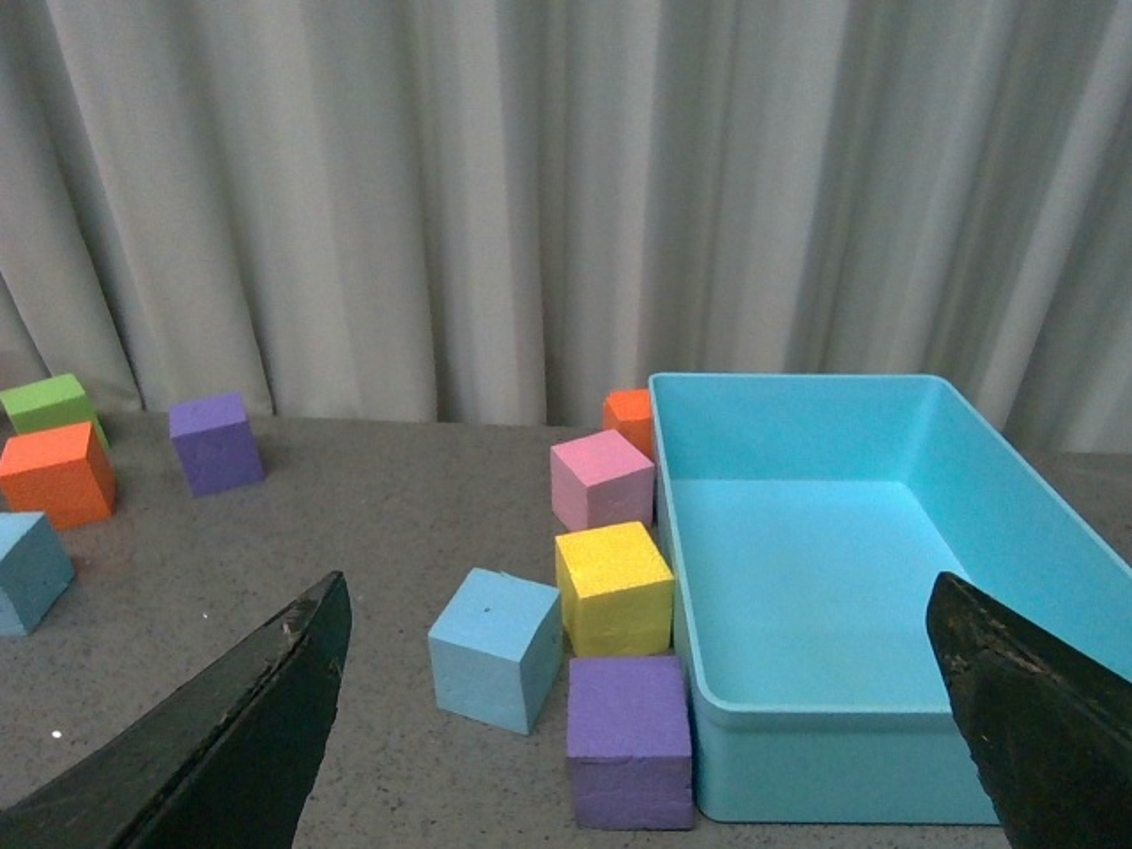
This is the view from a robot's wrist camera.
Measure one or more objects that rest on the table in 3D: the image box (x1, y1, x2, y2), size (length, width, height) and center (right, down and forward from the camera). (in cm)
light blue cube: [428, 568, 562, 734]; [6.1, 5.8, 6.0]; [-3.7, 13.4, 40.7] cm

